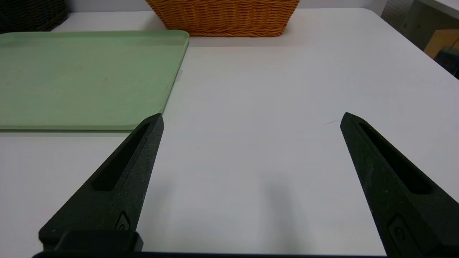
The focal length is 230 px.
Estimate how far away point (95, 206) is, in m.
0.066
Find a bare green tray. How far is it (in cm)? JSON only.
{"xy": [86, 81], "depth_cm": 33.3}
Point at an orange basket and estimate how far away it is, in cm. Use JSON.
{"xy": [214, 18], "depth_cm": 41.1}
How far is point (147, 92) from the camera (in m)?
0.313
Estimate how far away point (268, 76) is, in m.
0.339
